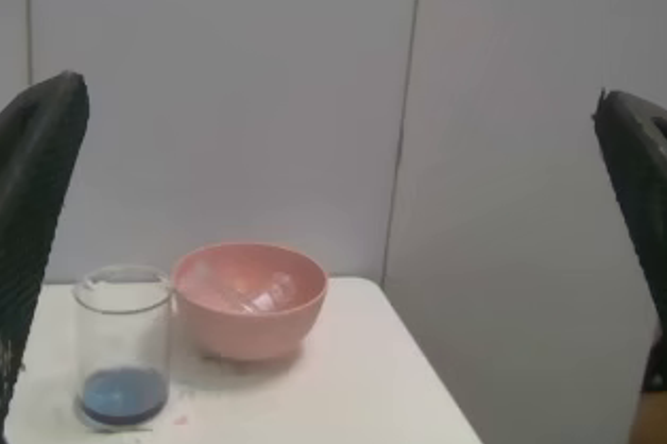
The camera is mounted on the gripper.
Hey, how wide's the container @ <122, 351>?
70 millimeters

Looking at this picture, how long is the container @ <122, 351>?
Estimated 128 millimeters.

